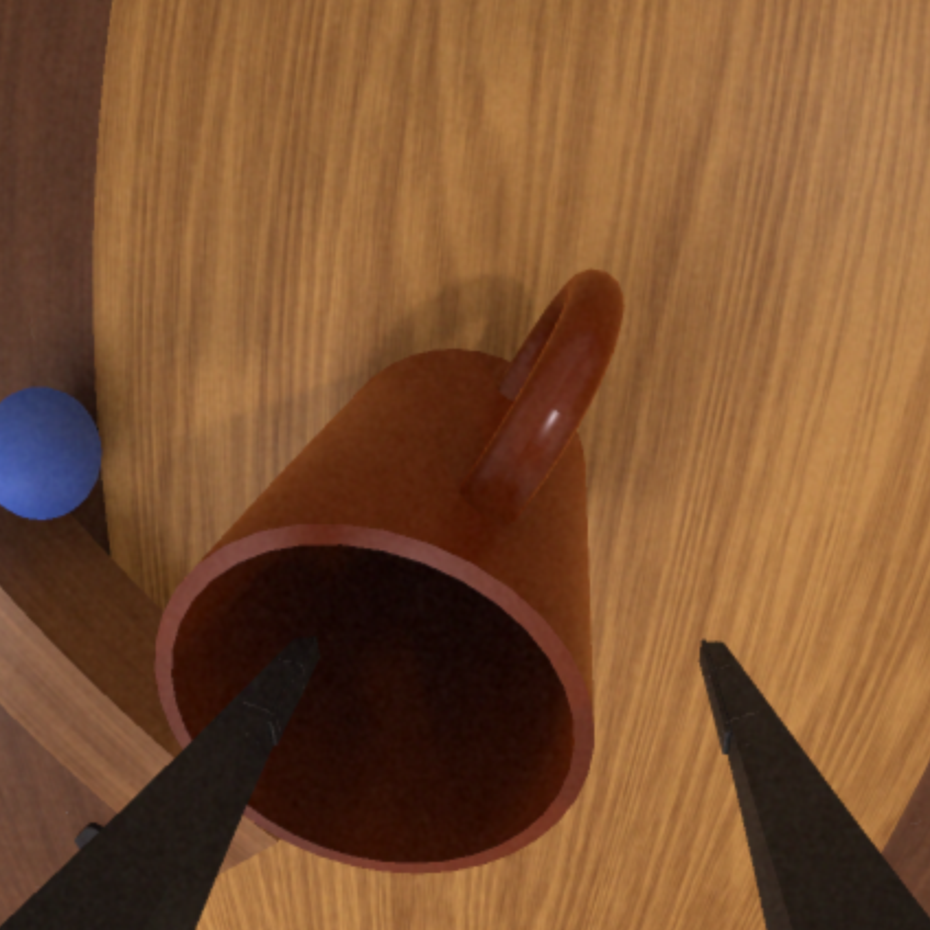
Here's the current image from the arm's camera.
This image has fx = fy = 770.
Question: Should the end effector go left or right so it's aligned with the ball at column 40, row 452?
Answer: left

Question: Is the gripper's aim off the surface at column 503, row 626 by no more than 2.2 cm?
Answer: no

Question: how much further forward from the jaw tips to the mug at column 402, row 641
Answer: 6.0 cm

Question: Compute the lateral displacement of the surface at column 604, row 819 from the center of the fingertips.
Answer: 2.4 cm to the right

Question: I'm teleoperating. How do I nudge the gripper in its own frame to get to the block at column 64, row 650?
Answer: 13.3 cm to the left, 4.9 cm down and 5.5 cm forward

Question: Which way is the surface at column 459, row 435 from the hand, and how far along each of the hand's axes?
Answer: 1.0 cm to the left, 2.4 cm up and 3.2 cm forward

